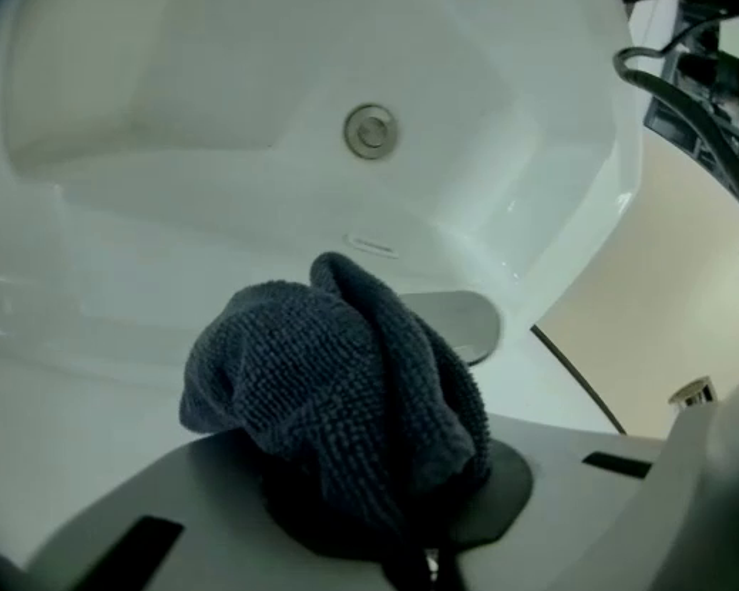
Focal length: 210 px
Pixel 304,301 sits 8.6 centimeters from the camera.
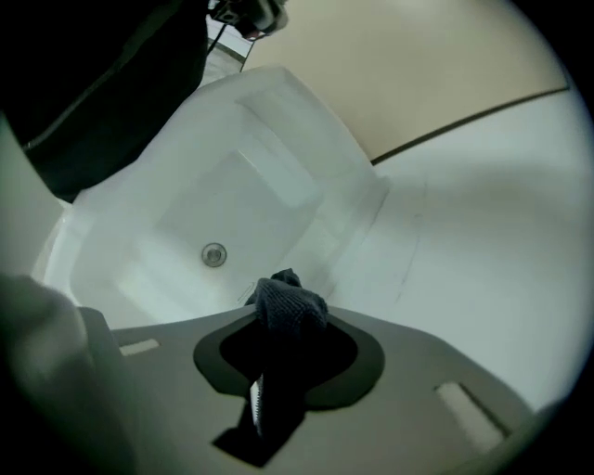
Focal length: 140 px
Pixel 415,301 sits 15.5 centimeters from the camera.
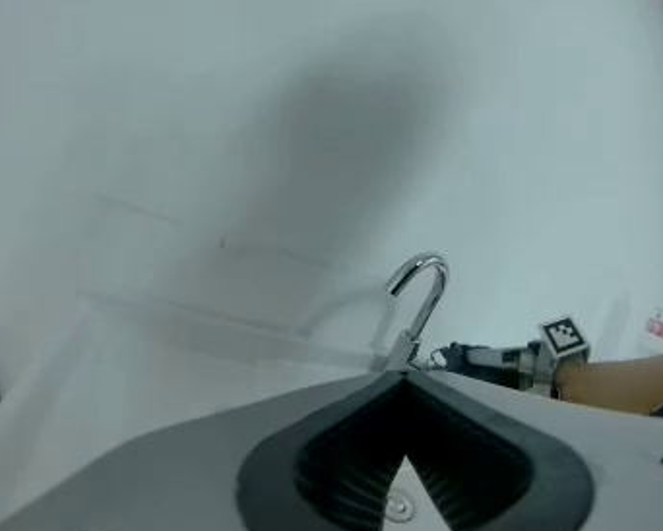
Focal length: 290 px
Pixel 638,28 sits 44.9 centimeters from the camera.
